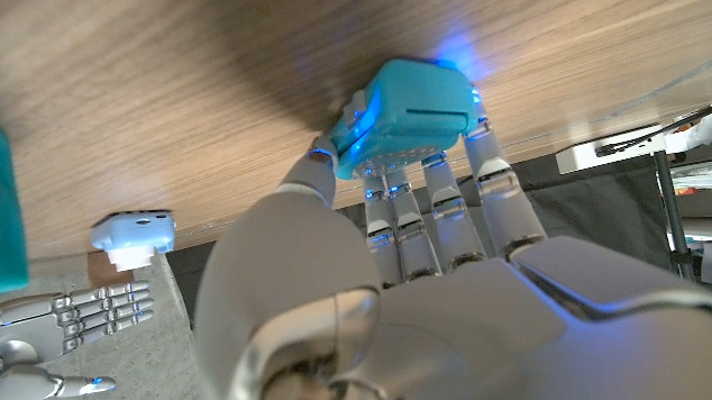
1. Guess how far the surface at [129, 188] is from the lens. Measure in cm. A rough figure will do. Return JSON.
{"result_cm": 18}
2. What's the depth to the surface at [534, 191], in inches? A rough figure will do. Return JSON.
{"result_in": 26}
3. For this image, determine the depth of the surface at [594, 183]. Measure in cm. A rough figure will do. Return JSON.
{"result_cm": 63}
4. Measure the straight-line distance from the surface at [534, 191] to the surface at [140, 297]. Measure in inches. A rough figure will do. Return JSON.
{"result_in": 36}
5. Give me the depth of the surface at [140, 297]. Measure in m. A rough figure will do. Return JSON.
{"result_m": 0.45}
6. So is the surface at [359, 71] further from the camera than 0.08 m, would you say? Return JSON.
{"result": true}
